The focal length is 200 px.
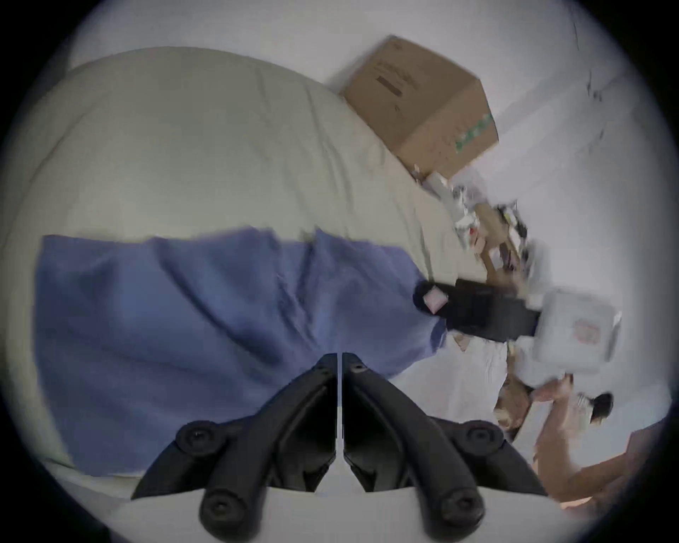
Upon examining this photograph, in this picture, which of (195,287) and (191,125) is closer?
(195,287)

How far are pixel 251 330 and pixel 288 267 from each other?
0.07m

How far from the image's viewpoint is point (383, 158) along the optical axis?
21.99 inches

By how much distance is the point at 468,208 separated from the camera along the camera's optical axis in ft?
3.72

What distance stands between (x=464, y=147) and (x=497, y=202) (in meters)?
1.96

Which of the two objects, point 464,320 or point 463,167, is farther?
point 463,167

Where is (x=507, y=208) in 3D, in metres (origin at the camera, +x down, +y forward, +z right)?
(-0.806, 1.880, 2.114)

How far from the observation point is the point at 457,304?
16.4 centimetres

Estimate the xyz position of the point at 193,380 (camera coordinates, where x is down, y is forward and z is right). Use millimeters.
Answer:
(76, 103, -102)

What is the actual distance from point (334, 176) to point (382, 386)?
0.32 metres

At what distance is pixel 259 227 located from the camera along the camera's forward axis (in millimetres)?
189

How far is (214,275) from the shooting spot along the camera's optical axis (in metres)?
0.14

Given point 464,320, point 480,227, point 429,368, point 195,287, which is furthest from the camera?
point 480,227

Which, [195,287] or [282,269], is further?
[282,269]

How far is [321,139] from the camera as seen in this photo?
36.1cm

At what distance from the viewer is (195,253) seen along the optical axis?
0.14m

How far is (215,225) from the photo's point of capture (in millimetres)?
160

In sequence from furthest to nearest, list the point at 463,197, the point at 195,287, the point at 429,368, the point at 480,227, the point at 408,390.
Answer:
1. the point at 480,227
2. the point at 463,197
3. the point at 429,368
4. the point at 408,390
5. the point at 195,287

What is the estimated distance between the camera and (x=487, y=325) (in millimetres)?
139

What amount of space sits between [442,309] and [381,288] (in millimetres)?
95

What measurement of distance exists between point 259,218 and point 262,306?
0.09 m

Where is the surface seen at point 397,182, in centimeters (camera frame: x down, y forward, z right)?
(-24.9, 51.0, 16.0)

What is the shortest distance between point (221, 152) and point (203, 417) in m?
0.28
